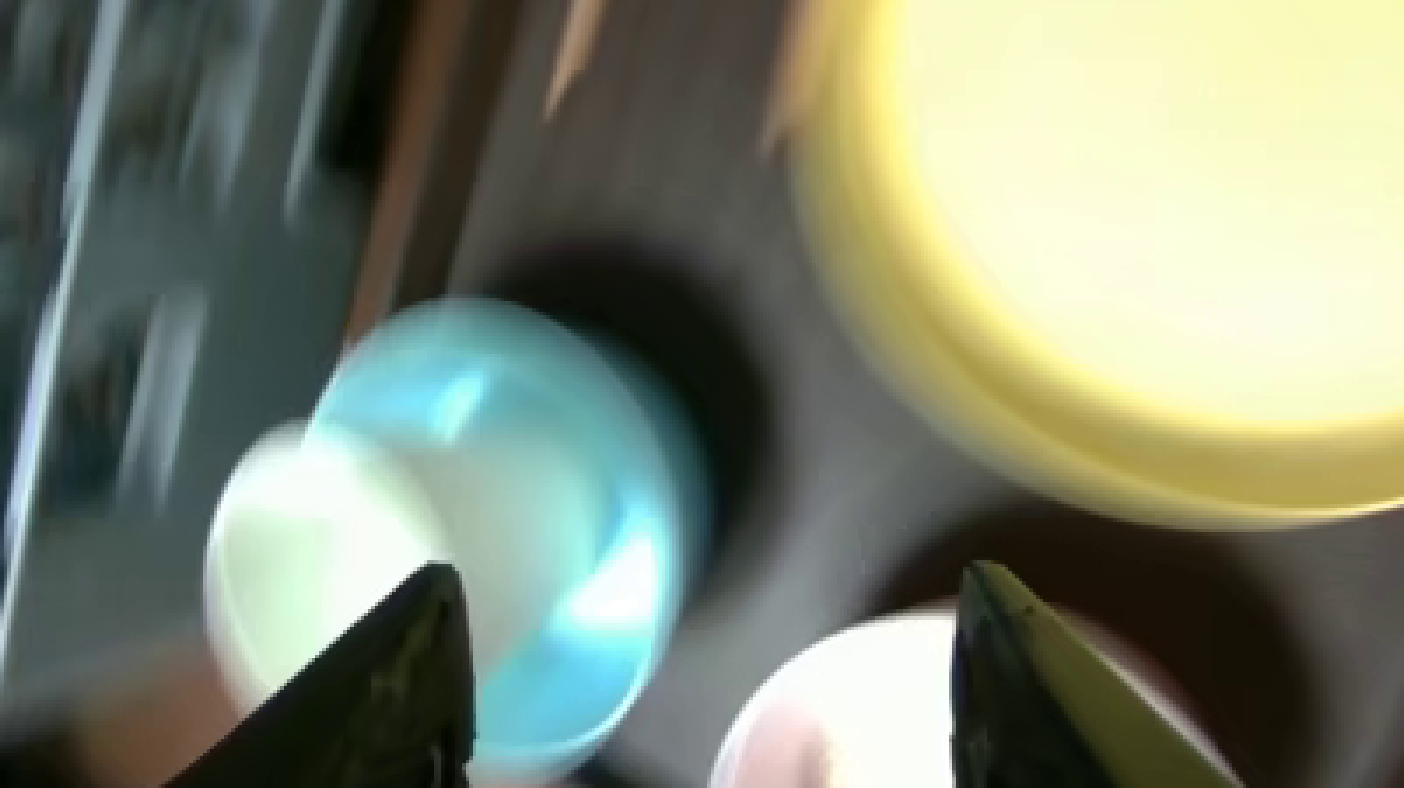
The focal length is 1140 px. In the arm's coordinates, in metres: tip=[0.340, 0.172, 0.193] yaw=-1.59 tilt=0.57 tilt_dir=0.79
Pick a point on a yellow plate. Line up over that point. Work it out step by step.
Yellow plate: pixel (1304, 159)
Where the gripper would land: (1043, 361)
Gap right in the picture ≈ 0.055 m
Gap up in the picture ≈ 0.048 m
Picture right, in the arm's axes = (cos(yaw), sin(yaw)) = (cos(-1.59), sin(-1.59)) = (-0.019, -1.000)
Picture up, in the arm's axes = (-sin(yaw), cos(yaw)) = (1.000, -0.019)
Move = gap right × picture right + gap up × picture up = 0.055 × (-0.019, -1.000) + 0.048 × (1.000, -0.019) = (0.047, -0.056) m
Target = tip + move = (0.340, 0.172) + (0.047, -0.056) = (0.387, 0.116) m
Length of the move = √(0.047² + (-0.056)²) = 0.073 m
Lined up before moving (within 0.02 m)? 0.073 ≥ 0.02, so no
